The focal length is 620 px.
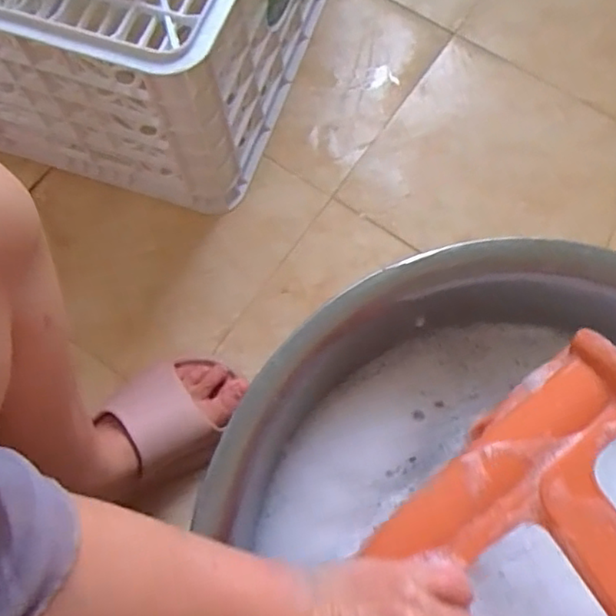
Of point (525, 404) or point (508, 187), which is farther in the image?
point (508, 187)

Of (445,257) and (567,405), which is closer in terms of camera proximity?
(567,405)

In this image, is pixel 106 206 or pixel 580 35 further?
pixel 580 35

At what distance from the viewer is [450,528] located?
1.299 ft

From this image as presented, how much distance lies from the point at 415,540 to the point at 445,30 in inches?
25.54

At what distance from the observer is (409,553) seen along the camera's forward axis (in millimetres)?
399

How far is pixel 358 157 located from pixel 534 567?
1.538ft

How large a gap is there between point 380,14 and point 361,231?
12.67 inches

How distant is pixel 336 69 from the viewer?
0.758 meters

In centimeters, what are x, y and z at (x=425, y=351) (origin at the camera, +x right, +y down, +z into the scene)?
(11.9, 4.0, 62.2)

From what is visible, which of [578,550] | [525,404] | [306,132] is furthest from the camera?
[306,132]

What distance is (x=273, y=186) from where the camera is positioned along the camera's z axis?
72.4 centimetres

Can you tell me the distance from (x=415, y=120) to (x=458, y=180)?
9.8 cm

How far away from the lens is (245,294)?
2.238 feet

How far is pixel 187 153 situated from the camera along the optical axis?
0.612m

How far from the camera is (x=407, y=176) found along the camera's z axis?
0.726 metres

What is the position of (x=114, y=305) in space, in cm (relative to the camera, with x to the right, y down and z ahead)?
(-20.5, -0.7, 66.9)

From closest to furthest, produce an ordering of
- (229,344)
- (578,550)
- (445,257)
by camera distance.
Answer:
(578,550) → (445,257) → (229,344)

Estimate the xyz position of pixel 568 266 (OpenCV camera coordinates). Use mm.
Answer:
(233, -39, 539)

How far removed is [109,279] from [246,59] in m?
0.276

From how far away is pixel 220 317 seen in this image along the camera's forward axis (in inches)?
26.73

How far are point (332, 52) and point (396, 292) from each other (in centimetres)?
38.6

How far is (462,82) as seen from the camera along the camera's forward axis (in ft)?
2.525
